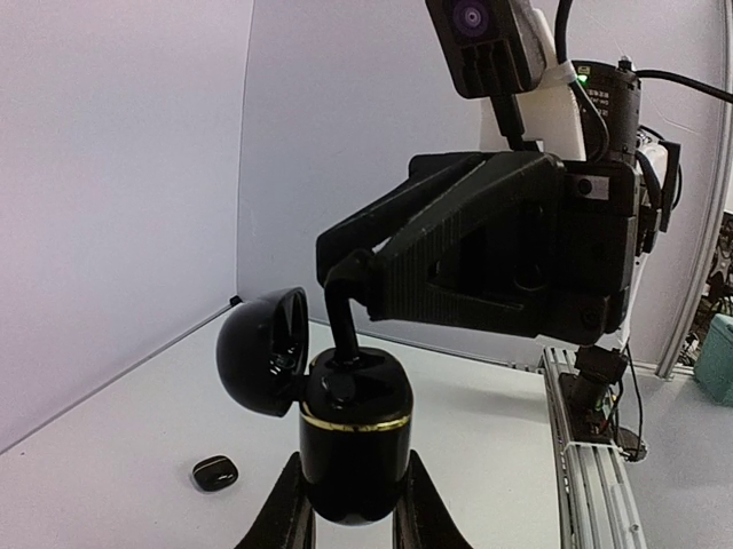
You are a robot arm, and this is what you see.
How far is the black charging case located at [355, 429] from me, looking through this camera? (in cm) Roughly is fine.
about 7 cm
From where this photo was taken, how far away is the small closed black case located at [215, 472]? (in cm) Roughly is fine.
about 40 cm
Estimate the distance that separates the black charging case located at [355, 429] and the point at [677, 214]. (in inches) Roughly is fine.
about 34 in
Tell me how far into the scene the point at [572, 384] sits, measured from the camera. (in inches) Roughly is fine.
about 25 in
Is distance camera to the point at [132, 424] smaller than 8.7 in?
no
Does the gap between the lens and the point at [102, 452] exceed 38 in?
no
